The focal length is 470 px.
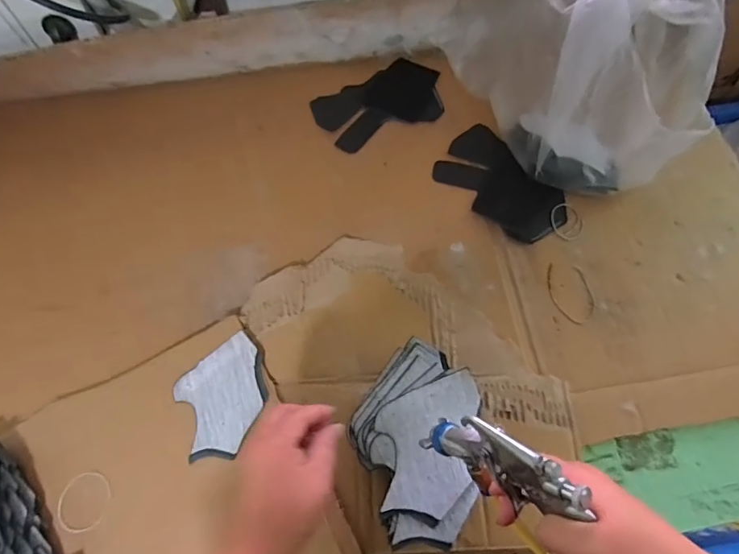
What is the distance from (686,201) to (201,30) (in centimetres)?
68.5

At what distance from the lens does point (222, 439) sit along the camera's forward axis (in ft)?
1.719

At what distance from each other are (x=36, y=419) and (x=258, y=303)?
0.932 feet

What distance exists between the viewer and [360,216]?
2.137 feet

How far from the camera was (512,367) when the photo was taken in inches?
22.33

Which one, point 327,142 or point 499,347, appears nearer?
point 499,347

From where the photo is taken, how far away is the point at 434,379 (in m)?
0.461

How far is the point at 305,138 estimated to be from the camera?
699 mm

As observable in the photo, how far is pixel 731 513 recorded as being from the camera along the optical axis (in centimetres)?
52.0

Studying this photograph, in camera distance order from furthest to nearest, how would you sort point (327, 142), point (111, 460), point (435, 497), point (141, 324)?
1. point (327, 142)
2. point (141, 324)
3. point (111, 460)
4. point (435, 497)

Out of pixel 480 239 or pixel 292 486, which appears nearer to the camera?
pixel 292 486

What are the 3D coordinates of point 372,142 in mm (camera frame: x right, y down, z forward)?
(5, -197, 696)

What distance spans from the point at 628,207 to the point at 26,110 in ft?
3.021

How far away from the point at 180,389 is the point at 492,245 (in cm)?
42.5

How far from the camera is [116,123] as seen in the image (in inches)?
29.92

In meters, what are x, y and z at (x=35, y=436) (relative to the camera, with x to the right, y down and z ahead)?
(-0.380, 0.181, 0.536)

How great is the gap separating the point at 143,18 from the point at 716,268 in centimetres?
85.0

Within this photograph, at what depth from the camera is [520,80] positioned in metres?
0.629

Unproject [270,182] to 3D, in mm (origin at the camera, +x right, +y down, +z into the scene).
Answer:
(-141, -135, 674)

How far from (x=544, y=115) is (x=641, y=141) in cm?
12.8

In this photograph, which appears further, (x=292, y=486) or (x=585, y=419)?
(x=585, y=419)

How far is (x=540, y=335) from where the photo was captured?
23.07 inches

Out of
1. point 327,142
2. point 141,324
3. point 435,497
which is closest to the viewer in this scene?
point 435,497
